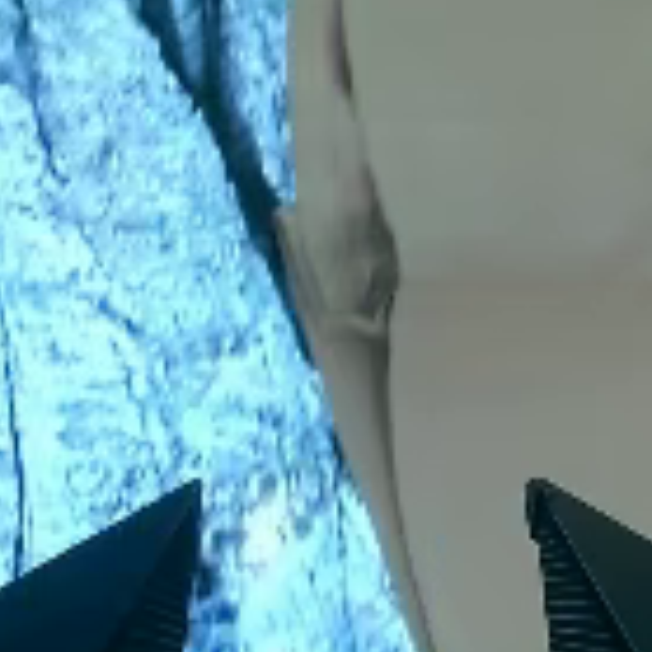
- Estimate the distance from the camera to the spot at pixel (457, 180). (in centimetres)
- about 43.7 centimetres
- i need the depth for the spot at pixel (518, 429)
(in centimetres)
- about 42.4 centimetres
- Please compute the straight-line distance between the spot at pixel (133, 311) and the spot at pixel (518, 429). (in centimetres)
- about 15.0 centimetres
- Depth reading at the spot at pixel (532, 415)? (in centimetres)
- about 42.6 centimetres
